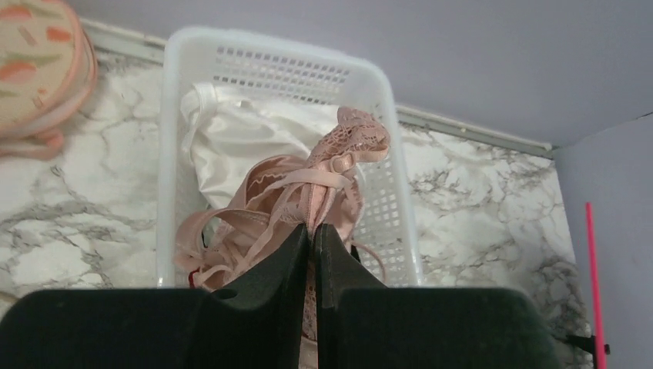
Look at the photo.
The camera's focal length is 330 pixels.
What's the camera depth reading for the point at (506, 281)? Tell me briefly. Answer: I'd estimate 56.3 cm.
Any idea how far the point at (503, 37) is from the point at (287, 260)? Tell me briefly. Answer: About 46.2 cm.
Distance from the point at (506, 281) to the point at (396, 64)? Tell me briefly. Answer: roughly 40.3 cm
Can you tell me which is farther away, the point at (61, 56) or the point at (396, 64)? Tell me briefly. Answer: The point at (396, 64) is more distant.
